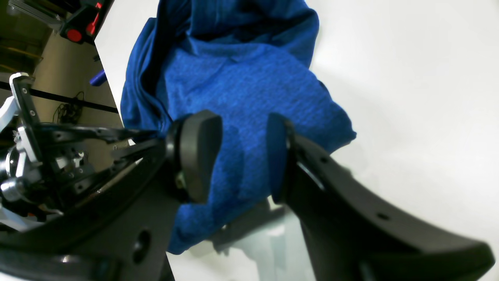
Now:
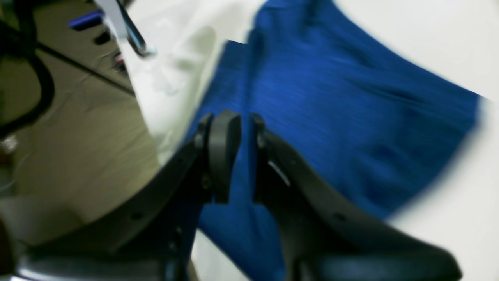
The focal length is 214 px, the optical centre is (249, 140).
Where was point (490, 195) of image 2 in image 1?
[451, 158]
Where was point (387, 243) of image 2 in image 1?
on the gripper
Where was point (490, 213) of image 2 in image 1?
[455, 183]
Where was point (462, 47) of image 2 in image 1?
out of view
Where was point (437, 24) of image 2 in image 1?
out of view
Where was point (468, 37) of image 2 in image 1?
out of view
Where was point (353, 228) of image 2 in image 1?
on the gripper
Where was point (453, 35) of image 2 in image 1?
out of view
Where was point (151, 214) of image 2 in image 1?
on the gripper
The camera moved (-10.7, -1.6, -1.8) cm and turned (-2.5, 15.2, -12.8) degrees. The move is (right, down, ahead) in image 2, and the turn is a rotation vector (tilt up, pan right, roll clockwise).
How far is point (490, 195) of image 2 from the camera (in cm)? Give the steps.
Match in image 1: (451, 158)
Lens distortion: too large to triangulate
Depth ≈ 15.2 cm
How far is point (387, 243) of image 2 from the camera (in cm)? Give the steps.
Match in image 1: it moves with the camera, so can't triangulate
Depth ≈ 4.8 cm
